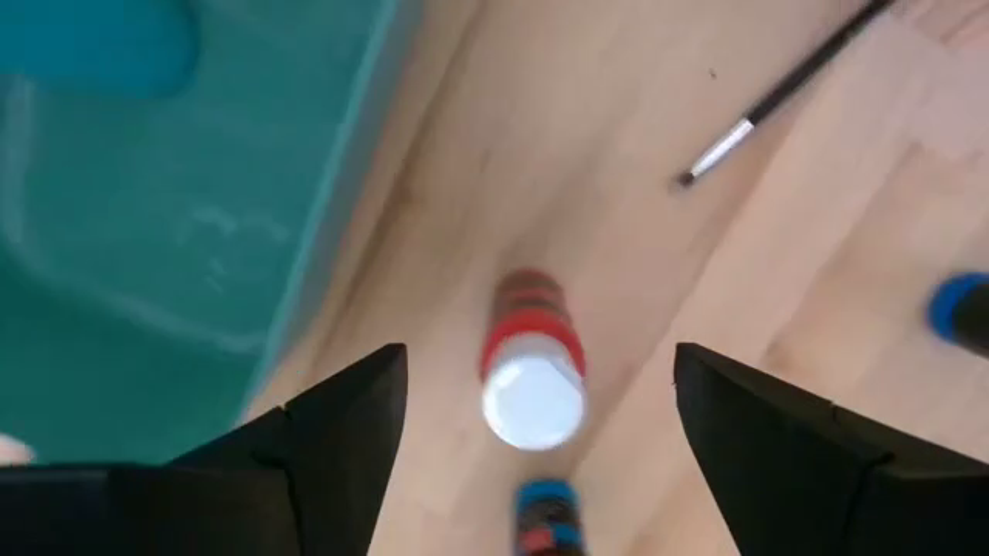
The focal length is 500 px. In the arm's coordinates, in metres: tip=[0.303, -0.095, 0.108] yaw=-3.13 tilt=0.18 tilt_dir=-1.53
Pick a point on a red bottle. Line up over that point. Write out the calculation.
Red bottle: at (533, 363)
Spot straight below the gripper: (534, 324)
Offset right in the image: about -0.001 m
Offset up in the image: about -0.006 m
Image right, in the arm's axes = (cos(yaw), sin(yaw)) = (cos(-3.13), sin(-3.13)) = (-1.000, -0.012)
Image up, in the arm's axes = (-sin(yaw), cos(yaw)) = (0.012, -1.000)
Move = offset right * image right + offset up * image up = -0.001 * (-1.000, -0.012) + (-0.006) * (0.012, -1.000) = (0.001, 0.006) m
Goal = tip + move = (0.303, -0.095) + (0.001, 0.006) = (0.304, -0.089) m
Distance to move = sqrt(0.001^2 + 0.006^2) = 0.006 m
Lined up before the move (within 0.02 m)? 0.006 < 0.02, so yes
